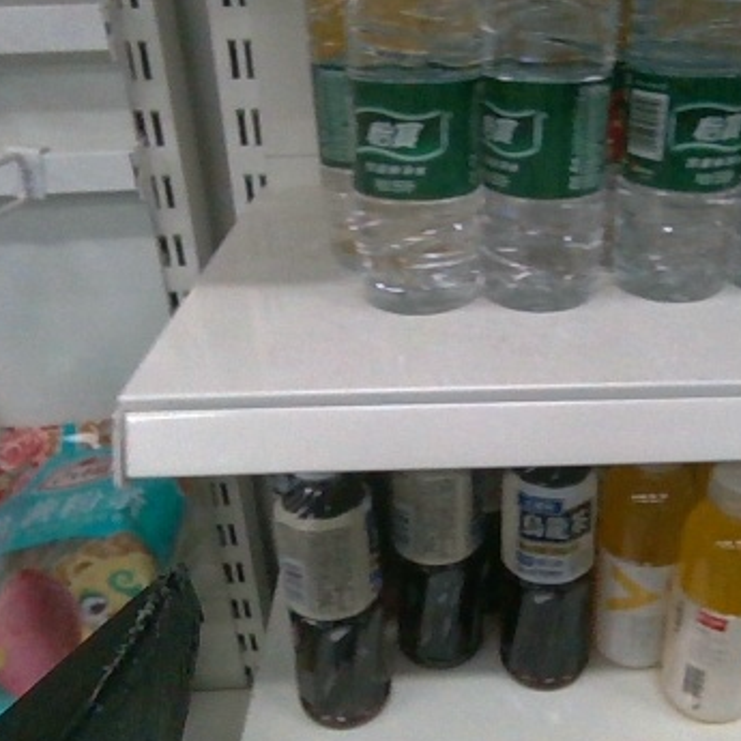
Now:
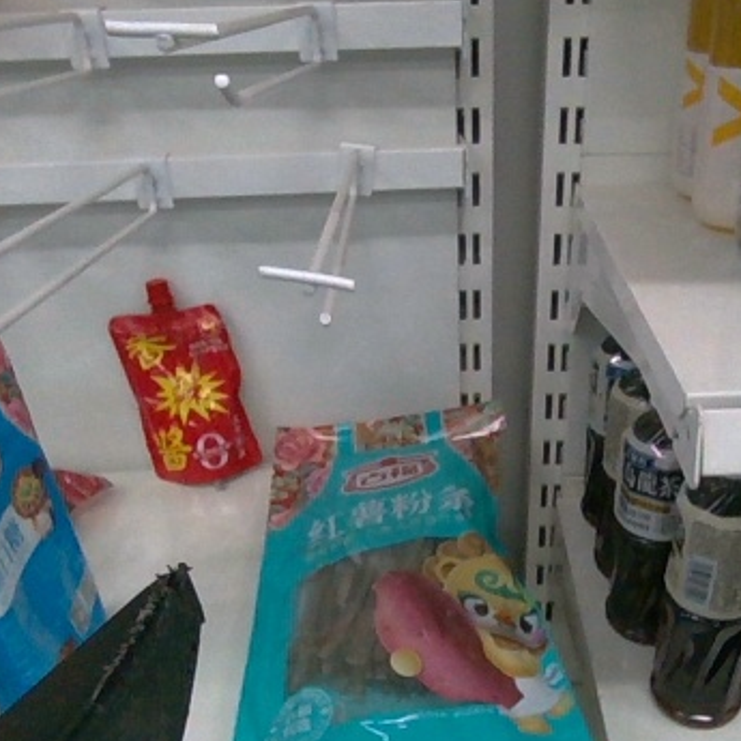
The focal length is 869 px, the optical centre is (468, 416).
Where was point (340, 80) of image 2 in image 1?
[9, 84]
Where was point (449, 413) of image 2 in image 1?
hidden
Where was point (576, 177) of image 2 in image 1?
[263, 179]
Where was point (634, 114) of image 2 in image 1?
[313, 116]
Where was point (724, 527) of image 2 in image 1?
[302, 528]
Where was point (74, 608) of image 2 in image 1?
out of view
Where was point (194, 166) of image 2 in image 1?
out of view
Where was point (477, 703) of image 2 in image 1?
hidden
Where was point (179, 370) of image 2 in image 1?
out of view
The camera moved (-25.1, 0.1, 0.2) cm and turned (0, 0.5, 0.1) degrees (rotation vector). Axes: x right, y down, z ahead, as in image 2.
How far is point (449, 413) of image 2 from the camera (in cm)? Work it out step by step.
In image 1: hidden, so can't triangulate
Estimated depth ≈ 76.1 cm
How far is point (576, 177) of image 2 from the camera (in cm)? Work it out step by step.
In image 1: (263, 179)
Lens distortion: small
Corrected for the turn = (263, 179) rotated by (0, -0.5, -0.1) degrees = (255, 179)
Disparity in x = 255 - 576 = -321 px
Pixels from centre = 255 - 468 = -213 px
Depth = (focal length * move right - pixels from centre * move ahead) / disparity = (869 * (-25.1) - (-213) * 0.2) / (-321) = (-21811.9 - (-42.6)) / (-321) = -21769.3 / (-321) = 67.8 cm
